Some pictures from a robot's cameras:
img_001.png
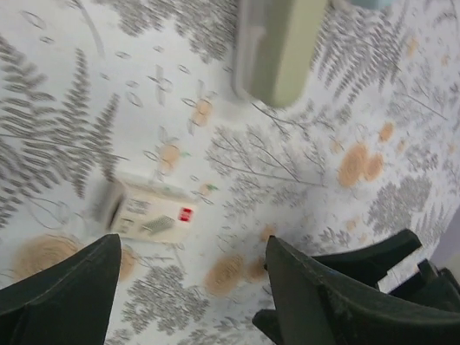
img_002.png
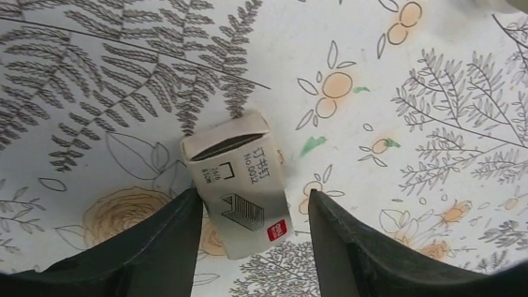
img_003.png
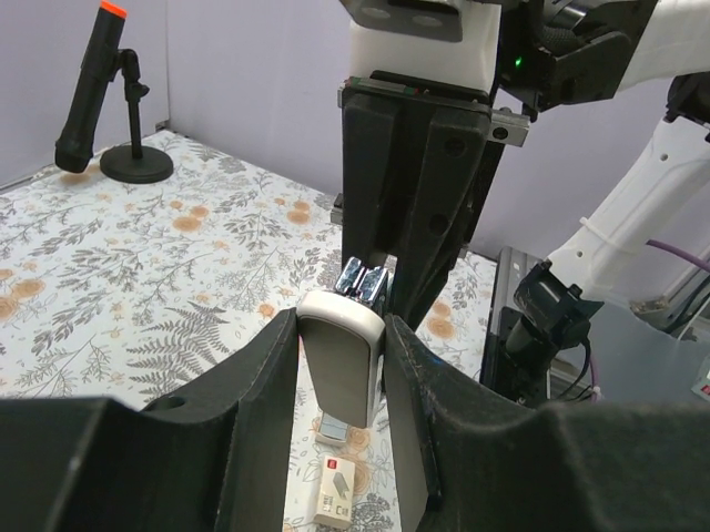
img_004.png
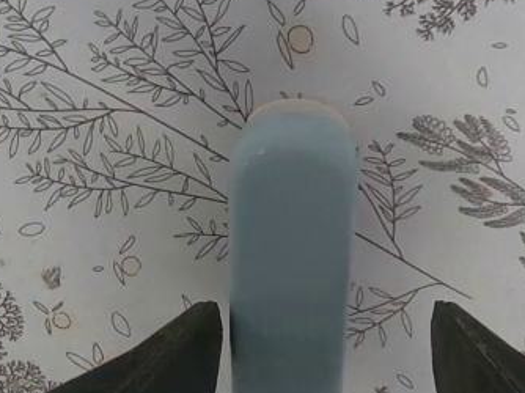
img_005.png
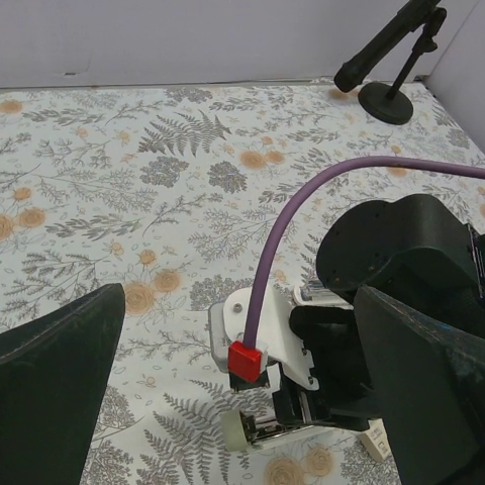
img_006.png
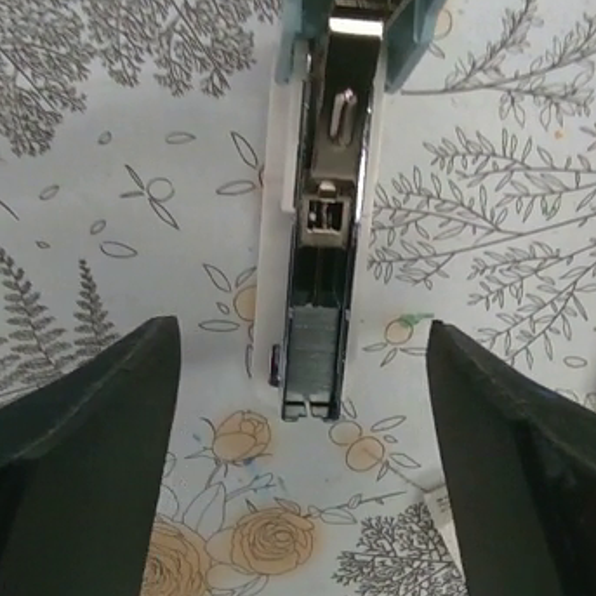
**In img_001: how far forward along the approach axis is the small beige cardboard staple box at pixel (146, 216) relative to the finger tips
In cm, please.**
The approach depth from the fingertips to the small beige cardboard staple box at pixel (146, 216) is about 4 centimeters.

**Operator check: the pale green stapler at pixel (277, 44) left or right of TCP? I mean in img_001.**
To reach the pale green stapler at pixel (277, 44), the hand has to go right.

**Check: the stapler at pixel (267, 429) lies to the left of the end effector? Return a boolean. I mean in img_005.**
False

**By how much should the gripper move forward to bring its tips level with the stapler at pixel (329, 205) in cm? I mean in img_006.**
The axial distance from the jaws to the stapler at pixel (329, 205) is 3 centimeters.

